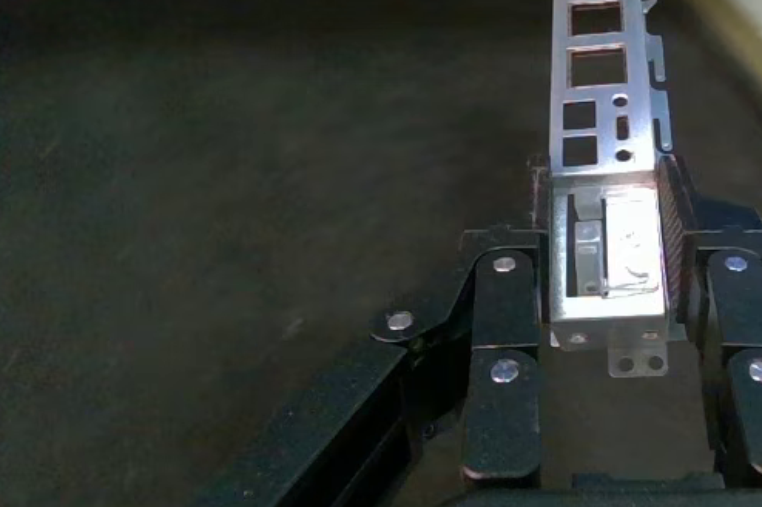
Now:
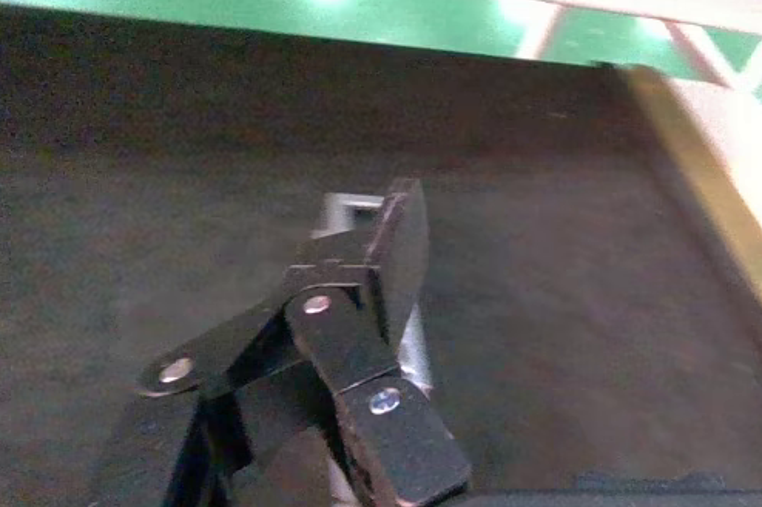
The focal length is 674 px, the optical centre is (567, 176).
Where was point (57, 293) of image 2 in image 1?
[231, 177]
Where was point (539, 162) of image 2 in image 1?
hidden
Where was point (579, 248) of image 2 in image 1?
hidden
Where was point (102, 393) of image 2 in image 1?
[286, 247]
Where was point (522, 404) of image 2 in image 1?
hidden
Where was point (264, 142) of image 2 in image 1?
[356, 50]
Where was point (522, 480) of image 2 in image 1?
hidden
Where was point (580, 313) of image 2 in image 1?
hidden
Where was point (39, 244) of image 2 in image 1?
[205, 141]
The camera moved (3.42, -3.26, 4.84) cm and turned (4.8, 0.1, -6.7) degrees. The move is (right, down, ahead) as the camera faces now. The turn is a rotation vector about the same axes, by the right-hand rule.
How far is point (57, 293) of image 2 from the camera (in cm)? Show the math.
In image 1: (231, 177)
Lens distortion: small
Without the rotation = (231, 177) rotated by (-4.8, -0.1, 6.7) degrees = (228, 194)
Parallax in x = 228 − 57 = 171 px
Pixels from centre = 228 − 567 = -339 px
Depth = (focal length × move right − pixels from centre × move ahead) / parallax = (674 × 3.42 − (-339) × 4.84) / 171 = (2305.08 − (-1640.76)) / 171 = 3945.84 / 171 = 23.1 cm
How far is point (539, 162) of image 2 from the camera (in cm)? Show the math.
In image 1: hidden, so can't triangulate
Estimated depth ≈ 37.8 cm
